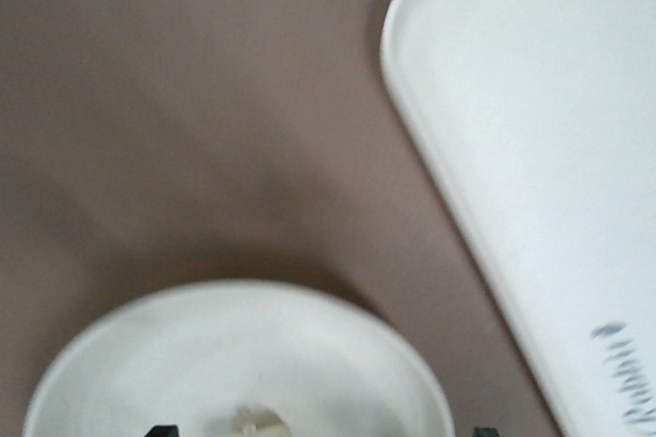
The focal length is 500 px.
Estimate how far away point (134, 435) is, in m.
0.24
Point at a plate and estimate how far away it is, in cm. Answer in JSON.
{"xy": [189, 354], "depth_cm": 22.6}
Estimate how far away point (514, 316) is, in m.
0.24
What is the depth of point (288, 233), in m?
0.22
